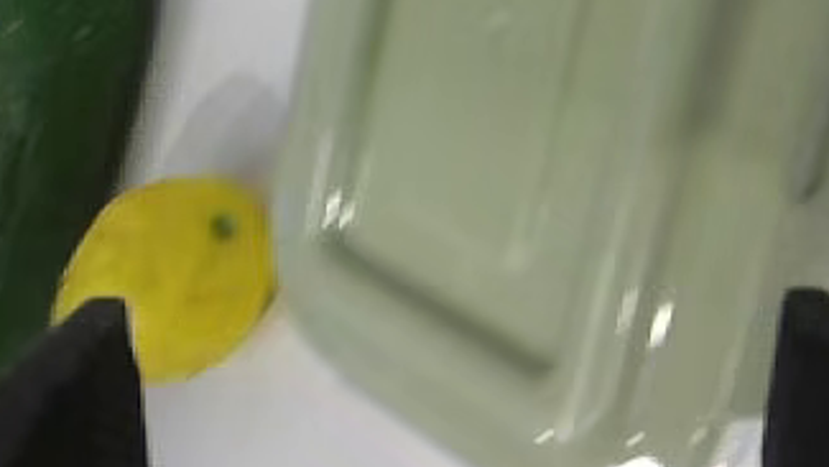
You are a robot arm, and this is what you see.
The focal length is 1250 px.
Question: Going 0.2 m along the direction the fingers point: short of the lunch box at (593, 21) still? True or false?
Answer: False.

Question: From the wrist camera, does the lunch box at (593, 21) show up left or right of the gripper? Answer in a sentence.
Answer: To bring the tool in line with the lunch box at (593, 21), nudge it right.

